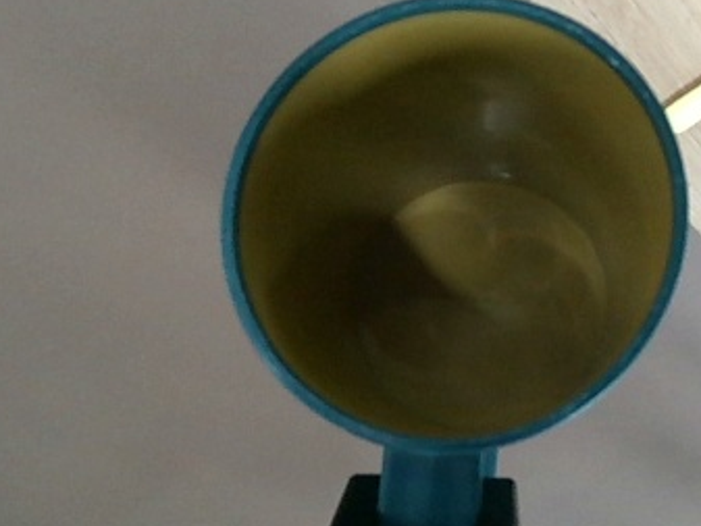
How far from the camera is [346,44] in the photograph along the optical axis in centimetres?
13.8

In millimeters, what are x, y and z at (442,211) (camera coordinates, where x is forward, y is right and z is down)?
(187, 21, -12)

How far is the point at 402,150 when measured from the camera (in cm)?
17.1

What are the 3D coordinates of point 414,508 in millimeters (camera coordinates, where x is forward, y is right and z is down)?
(141, 11, 43)

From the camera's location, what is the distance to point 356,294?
7.37 inches

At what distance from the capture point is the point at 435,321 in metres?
0.181

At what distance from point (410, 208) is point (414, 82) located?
0.135 feet

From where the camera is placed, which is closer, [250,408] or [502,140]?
[502,140]

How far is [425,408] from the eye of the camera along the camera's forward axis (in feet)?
0.531

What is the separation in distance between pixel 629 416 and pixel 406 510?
63.1cm

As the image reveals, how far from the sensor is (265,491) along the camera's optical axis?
748mm

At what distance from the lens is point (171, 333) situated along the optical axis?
2.021ft

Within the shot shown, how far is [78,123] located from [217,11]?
112 millimetres

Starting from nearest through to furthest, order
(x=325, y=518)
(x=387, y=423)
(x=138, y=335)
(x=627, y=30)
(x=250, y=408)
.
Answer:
(x=387, y=423), (x=627, y=30), (x=138, y=335), (x=250, y=408), (x=325, y=518)

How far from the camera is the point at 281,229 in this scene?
153 millimetres

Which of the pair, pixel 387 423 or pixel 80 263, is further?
pixel 80 263

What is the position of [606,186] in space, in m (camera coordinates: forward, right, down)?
(0.158, 0.052, -0.016)

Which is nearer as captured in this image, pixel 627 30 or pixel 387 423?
pixel 387 423

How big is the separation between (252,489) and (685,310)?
410 mm

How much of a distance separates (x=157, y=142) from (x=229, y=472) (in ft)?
1.091

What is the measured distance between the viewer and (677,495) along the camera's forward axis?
0.806 meters

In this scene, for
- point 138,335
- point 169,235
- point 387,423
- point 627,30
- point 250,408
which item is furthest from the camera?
point 250,408

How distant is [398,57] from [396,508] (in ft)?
0.263
